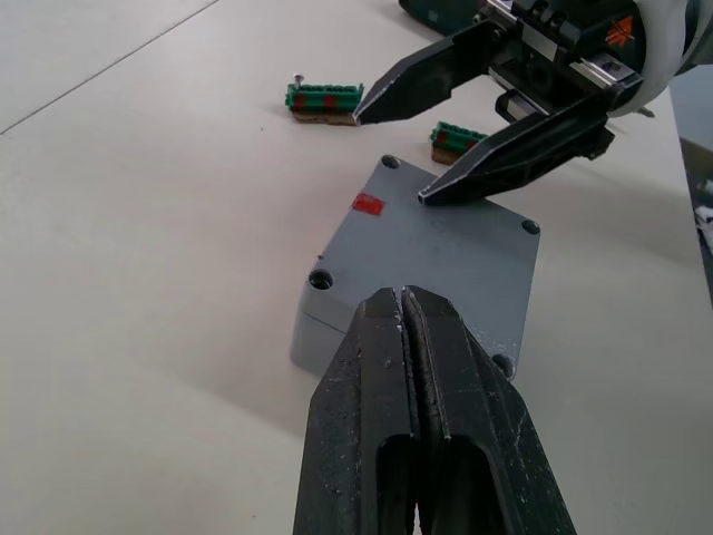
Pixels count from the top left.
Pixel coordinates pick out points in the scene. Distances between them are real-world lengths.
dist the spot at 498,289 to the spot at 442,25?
287 mm
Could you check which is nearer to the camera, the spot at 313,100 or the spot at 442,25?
the spot at 313,100
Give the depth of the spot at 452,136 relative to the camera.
231 mm
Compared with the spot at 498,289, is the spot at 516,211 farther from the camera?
yep
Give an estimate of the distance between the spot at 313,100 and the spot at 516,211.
126 mm
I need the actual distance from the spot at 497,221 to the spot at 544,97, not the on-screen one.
61 mm
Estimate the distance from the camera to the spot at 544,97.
170 mm
